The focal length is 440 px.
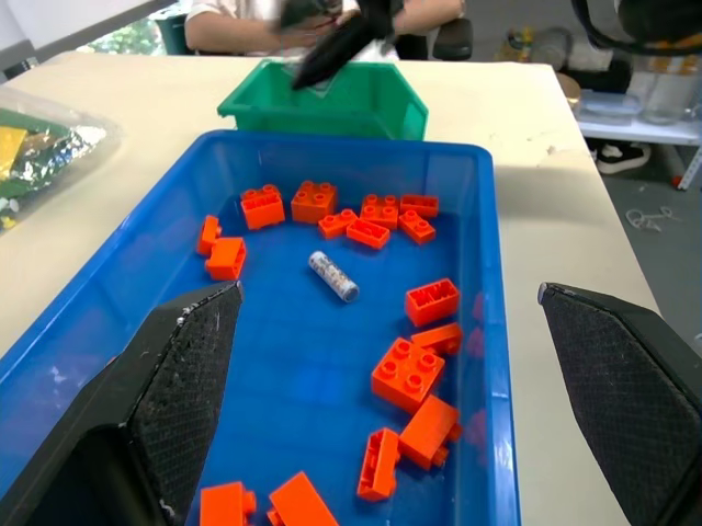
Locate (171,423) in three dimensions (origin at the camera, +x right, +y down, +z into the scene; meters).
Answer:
(-0.027, 0.024, 0.065)

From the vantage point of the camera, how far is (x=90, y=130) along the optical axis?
451 millimetres

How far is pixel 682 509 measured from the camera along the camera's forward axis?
0.061 metres

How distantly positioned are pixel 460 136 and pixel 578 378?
1.462 feet

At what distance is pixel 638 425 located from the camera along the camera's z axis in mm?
67

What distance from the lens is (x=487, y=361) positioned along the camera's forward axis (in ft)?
0.643

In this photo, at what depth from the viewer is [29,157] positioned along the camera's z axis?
0.410 metres

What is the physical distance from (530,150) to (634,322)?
440 millimetres

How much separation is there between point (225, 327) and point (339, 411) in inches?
6.39

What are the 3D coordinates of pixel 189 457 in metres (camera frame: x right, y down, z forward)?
(-0.026, 0.031, 0.070)

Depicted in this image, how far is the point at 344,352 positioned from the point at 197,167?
190 millimetres

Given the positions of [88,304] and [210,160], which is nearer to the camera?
[88,304]

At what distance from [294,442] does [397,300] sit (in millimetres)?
115

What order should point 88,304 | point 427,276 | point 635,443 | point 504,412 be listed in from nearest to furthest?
point 635,443 → point 504,412 → point 88,304 → point 427,276

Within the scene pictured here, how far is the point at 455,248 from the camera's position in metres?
0.330

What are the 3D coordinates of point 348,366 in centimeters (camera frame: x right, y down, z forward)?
(-0.1, 6.0, 25.7)

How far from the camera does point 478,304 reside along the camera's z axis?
0.230 m

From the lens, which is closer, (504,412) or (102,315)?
(504,412)

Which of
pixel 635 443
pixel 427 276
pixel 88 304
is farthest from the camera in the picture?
pixel 427 276

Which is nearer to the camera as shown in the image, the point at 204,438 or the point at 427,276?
the point at 204,438

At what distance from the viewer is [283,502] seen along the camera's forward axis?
7.43 inches

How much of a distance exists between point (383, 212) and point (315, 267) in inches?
3.06

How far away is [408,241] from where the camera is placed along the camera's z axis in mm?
340
